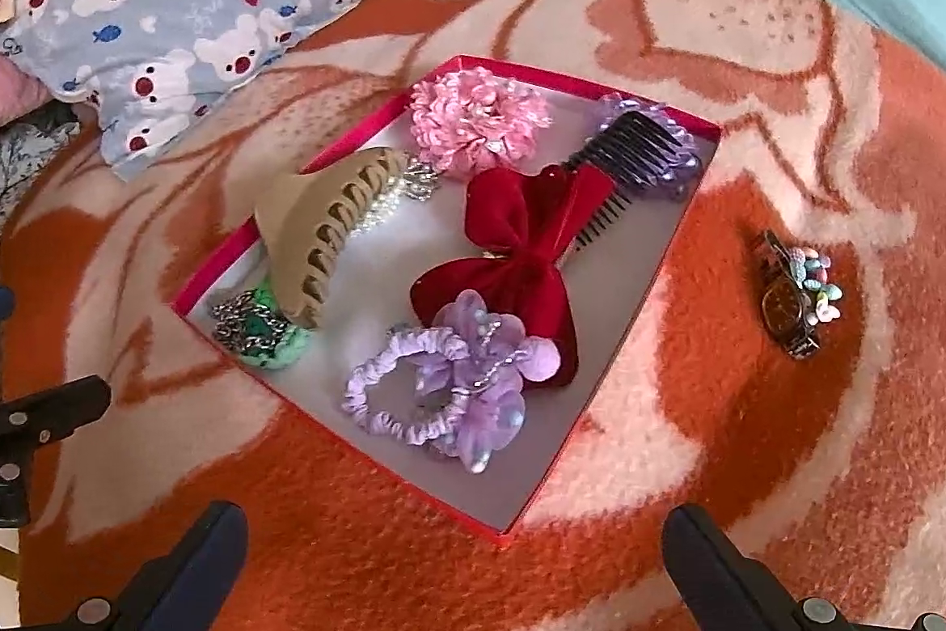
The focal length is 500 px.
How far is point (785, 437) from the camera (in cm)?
19.6
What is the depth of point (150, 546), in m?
0.195
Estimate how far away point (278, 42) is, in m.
0.428
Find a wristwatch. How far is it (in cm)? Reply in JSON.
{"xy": [793, 308], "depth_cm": 22.0}
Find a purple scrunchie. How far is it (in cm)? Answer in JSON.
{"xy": [441, 389], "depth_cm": 20.1}
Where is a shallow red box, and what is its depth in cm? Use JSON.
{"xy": [635, 258], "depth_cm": 24.3}
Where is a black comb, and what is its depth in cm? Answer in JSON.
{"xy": [627, 153], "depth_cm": 25.6}
